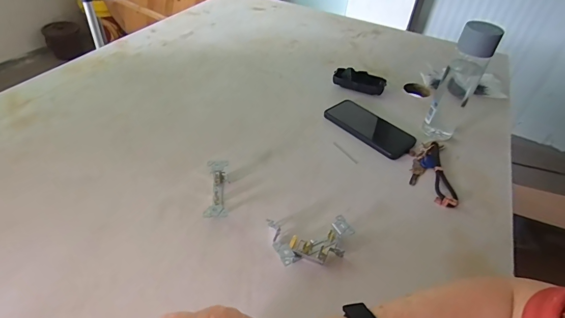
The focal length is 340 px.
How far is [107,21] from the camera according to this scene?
229.8cm

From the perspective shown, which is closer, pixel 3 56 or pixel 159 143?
pixel 159 143

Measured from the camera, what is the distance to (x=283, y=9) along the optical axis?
1.118 meters

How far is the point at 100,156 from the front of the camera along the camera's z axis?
55.0 cm

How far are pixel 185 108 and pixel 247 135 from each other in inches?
5.88

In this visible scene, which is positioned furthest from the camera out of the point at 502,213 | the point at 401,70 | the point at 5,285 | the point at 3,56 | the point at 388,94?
the point at 3,56

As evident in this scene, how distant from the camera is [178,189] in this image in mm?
505

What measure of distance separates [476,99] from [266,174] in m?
0.575

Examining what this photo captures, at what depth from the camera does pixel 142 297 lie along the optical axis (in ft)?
1.262

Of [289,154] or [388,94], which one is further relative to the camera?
[388,94]

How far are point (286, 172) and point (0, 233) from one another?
391 mm

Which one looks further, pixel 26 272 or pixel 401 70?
pixel 401 70

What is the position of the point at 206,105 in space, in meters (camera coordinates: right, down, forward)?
(-0.152, -0.106, 0.676)

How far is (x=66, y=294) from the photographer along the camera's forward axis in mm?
376

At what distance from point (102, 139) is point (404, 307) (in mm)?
524

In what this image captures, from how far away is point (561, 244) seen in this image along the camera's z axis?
999 mm

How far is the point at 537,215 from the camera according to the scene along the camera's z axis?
1.190m

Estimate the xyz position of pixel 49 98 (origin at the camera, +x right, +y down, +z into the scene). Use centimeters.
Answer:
(-44.0, -11.5, 63.9)

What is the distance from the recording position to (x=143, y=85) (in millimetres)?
693

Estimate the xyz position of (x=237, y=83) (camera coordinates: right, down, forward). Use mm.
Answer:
(-97, -163, 733)

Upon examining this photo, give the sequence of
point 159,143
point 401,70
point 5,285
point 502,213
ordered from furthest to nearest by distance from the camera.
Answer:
point 401,70
point 159,143
point 502,213
point 5,285

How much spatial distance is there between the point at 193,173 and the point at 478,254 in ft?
1.393

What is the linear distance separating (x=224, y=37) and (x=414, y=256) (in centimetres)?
73.7
